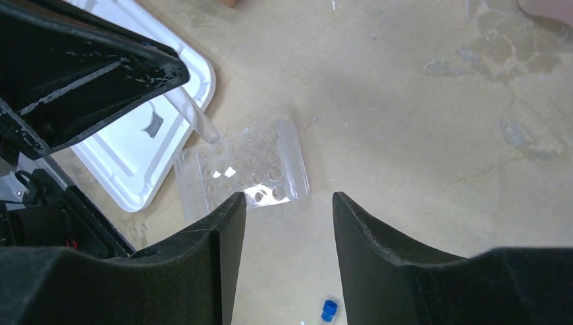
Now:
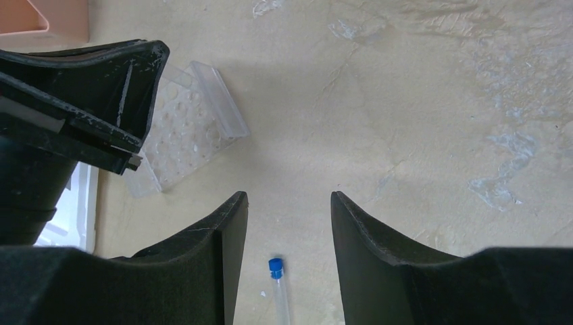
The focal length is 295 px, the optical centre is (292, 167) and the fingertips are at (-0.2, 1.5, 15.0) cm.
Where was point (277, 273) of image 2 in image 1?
[330, 317]
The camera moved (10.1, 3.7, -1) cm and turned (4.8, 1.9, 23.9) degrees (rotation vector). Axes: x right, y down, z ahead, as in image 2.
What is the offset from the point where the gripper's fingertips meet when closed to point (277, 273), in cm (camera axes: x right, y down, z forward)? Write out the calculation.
Match in image 1: (330, 317)
Lens distortion: small
Corrected for the turn = (330, 317) rotated by (-4.8, -1.9, -23.9) degrees = (387, 320)
Disparity in x = 387 − 277 = 110 px
Pixels from centre = 387 − 292 = 95 px
Depth = (focal length × move right − pixels from centre × move ahead) / disparity = (295 × 10.1 − 95 × (-1)) / 110 = (2979.5 − (-95)) / 110 = 3074.5 / 110 = 27.9 cm
Right of the camera = (x − centre x) × depth / focal length = (277 − 292) × 27.9 / 295 = -1.4 cm
Down from the camera = (y − centre y) × depth / focal length = (273 − 167) × 27.9 / 295 = 10.0 cm
From the fingertips = (right, down, depth) − fingertips = (-1.4, 10.0, 27.9) − (-0.2, 1.5, 15.0) = (-1.2, 8.5, 12.9) cm
If I closed now, would that point be between the fingertips? no
